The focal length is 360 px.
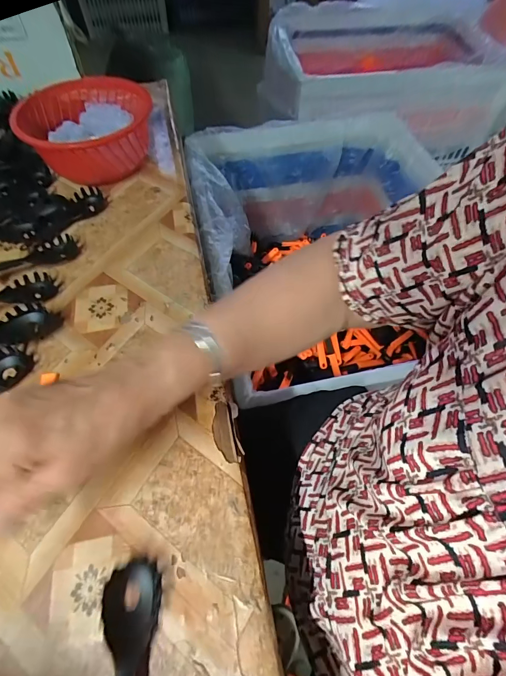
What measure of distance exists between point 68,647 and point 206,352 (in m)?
0.220

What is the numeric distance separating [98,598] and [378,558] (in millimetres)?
201

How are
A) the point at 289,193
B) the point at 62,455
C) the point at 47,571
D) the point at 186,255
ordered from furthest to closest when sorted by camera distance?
the point at 289,193
the point at 186,255
the point at 47,571
the point at 62,455

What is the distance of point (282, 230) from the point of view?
125.9cm

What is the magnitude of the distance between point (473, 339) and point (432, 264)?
62 millimetres

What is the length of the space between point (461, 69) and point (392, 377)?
1.580 metres

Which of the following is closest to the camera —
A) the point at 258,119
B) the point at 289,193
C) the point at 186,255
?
the point at 186,255

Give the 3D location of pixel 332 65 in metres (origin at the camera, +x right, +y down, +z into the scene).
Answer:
(0.484, -1.664, 2.160)

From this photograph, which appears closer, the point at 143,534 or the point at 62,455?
the point at 62,455

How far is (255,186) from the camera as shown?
118.4cm

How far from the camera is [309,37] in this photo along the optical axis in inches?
80.94

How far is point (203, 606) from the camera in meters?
0.252

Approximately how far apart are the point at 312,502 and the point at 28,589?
0.257 meters

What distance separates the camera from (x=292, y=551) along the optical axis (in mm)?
363

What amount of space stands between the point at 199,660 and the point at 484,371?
258 millimetres

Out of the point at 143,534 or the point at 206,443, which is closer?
the point at 143,534

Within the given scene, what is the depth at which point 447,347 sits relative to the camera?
0.754ft

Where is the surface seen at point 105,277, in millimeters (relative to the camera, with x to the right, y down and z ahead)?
(-174, -72, 418)

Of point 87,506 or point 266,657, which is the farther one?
point 87,506

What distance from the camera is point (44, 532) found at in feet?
0.915

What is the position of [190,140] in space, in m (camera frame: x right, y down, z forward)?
(-0.179, -0.560, 1.007)

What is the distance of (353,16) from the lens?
205.3 cm

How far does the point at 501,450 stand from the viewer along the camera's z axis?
0.175 meters
